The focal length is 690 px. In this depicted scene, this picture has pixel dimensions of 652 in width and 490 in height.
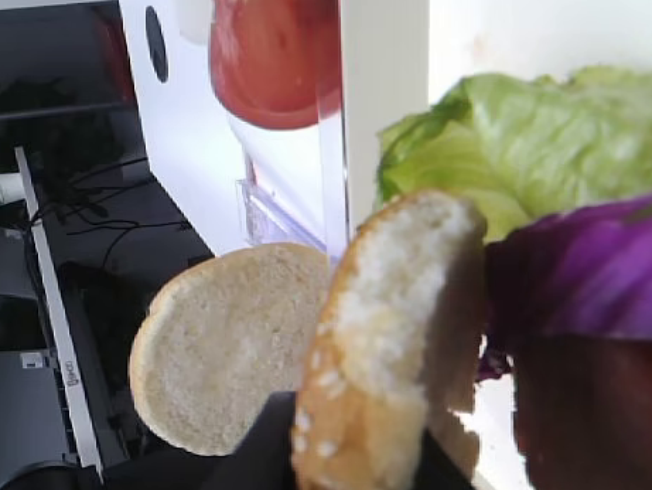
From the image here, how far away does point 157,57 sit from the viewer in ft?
1.794

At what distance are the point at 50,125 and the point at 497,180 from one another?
2656mm

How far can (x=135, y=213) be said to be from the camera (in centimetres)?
263.3

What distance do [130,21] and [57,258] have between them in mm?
570

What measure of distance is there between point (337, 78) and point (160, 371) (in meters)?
0.123

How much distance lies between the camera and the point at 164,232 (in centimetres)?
193.2

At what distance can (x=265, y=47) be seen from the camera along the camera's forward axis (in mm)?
196

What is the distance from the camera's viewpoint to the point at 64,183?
8.311 feet

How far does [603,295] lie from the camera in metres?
0.107

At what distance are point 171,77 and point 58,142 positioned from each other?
2.197 m

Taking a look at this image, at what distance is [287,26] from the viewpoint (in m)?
0.198

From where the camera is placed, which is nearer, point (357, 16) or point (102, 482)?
point (357, 16)

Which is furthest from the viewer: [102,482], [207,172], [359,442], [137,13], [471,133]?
[137,13]

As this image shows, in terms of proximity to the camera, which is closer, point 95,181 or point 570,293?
point 570,293

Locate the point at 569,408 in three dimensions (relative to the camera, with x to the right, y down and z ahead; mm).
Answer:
(45, 30, 126)

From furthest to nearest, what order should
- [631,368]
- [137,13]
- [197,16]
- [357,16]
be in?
[137,13] → [197,16] → [357,16] → [631,368]

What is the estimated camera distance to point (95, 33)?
1.692 metres

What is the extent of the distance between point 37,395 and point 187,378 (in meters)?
0.865

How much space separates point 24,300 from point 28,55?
1.665 m

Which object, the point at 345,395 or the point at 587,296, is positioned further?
the point at 587,296

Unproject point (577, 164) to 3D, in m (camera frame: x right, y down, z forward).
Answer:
(0.042, -0.013, 0.116)

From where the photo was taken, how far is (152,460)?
1.426ft

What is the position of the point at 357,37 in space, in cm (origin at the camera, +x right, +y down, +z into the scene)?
(0.9, -5.8, 19.5)
